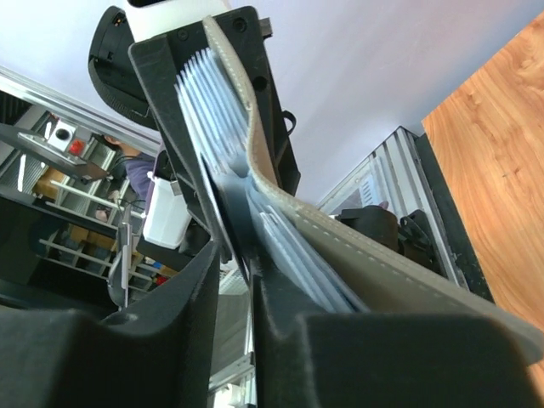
Of point (393, 119) and point (149, 383), the more distant from the viewpoint is point (393, 119).
Seen from the camera, of point (488, 122) and point (118, 133) the further one is point (118, 133).
Point (462, 156) sits 56 cm from the camera.
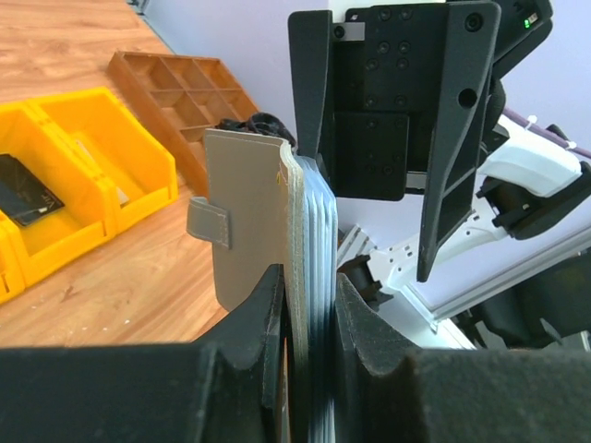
Of point (367, 250) and point (421, 137), the more distant from the viewpoint is point (367, 250).
Seen from the camera, of point (488, 338) and point (359, 283) the further one is point (488, 338).
Point (542, 290) sits 235 cm from the camera.
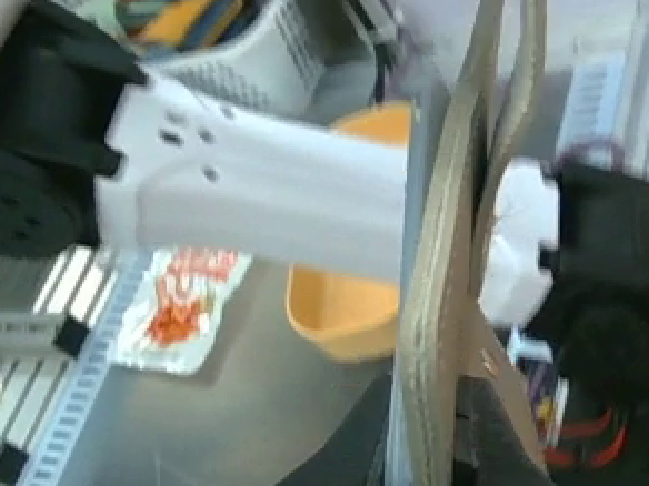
Of point (281, 278) and point (7, 103), the more distant from the viewpoint is point (281, 278).
Seen from the camera, of point (543, 351) and point (627, 387) the further one is point (543, 351).
Point (87, 462) sits 72 cm from the camera.
